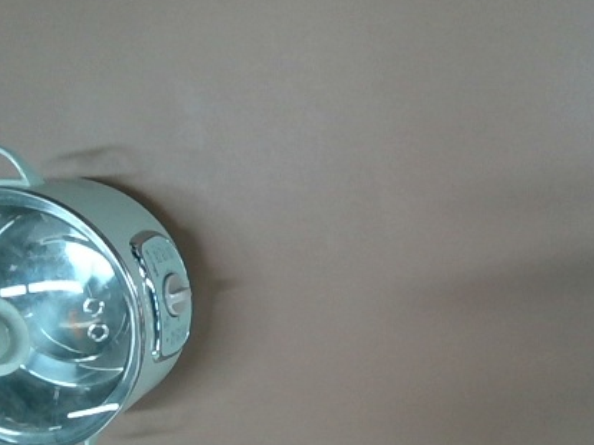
Prompt: What's the distance between the point at x=419, y=132 and the point at x=390, y=326, in cm?
Response: Roughly 20.6 centimetres.

Prompt: In the actual world, the point at x=225, y=237 is how far from the point at x=224, y=96, in cm?
Response: That's roughly 14.5 centimetres.

Prompt: Estimate the camera's range to the point at x=419, y=132. In cm, please.
Response: 56.6 centimetres.

Prompt: Could you estimate how far the point at x=335, y=394 is from the camera, in cm?
Response: About 60.5 centimetres.

